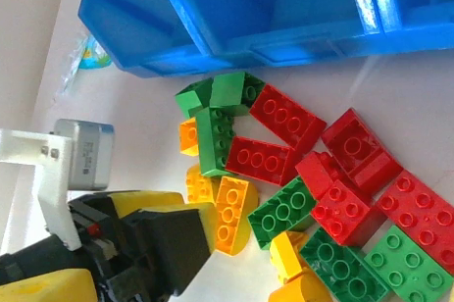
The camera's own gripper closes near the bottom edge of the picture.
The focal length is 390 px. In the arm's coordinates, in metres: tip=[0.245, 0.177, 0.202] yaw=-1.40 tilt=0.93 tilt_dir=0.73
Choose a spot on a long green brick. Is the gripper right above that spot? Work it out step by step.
Long green brick: at (285, 211)
Spot straight below the gripper: (439, 275)
Gap right in the picture ≈ -0.113 m
Gap up in the picture ≈ 0.047 m
Picture right, in the arm's axes = (cos(yaw), sin(yaw)) = (cos(-1.40), sin(-1.40)) = (0.170, -0.985)
Picture up, in the arm's axes = (-sin(yaw), cos(yaw)) = (0.985, 0.170)
Move = gap right × picture right + gap up × picture up = -0.113 × (0.170, -0.985) + 0.047 × (0.985, 0.170) = (0.027, 0.119) m
Goal = tip + move = (0.245, 0.177) + (0.027, 0.119) = (0.272, 0.296) m
Distance to move = √(0.027² + 0.119²) = 0.122 m
Lined up (within 0.02 m)? 0.122 ≥ 0.02, so no
